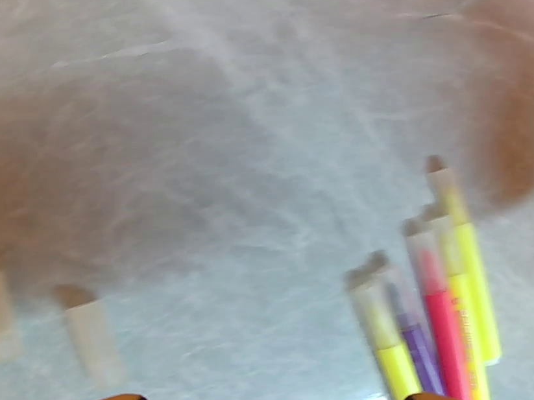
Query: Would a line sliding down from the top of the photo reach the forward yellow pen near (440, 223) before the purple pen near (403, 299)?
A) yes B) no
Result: A
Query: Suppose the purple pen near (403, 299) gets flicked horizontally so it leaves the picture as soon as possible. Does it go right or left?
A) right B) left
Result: A
